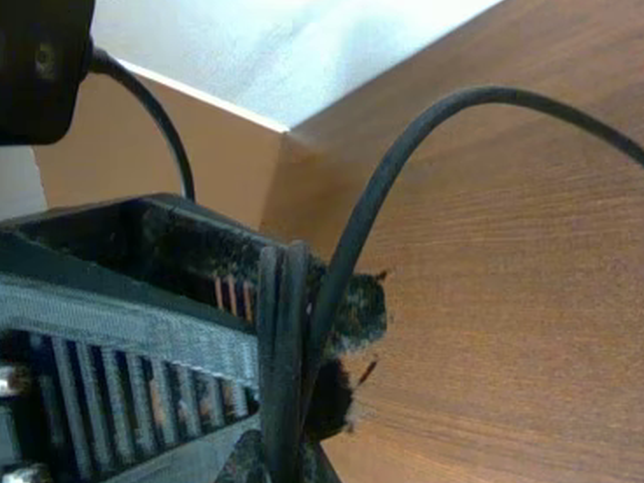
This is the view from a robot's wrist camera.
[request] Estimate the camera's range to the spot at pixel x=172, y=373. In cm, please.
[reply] 10.5 centimeters
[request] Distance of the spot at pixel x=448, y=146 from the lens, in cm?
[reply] 56.2 centimeters
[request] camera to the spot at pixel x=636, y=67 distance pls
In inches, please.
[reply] 15.8 inches
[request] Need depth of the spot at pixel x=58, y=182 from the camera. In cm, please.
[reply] 81.8 centimeters
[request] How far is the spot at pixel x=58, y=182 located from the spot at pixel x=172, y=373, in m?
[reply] 0.808 meters
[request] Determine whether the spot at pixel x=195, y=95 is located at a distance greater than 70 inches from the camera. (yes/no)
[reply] no
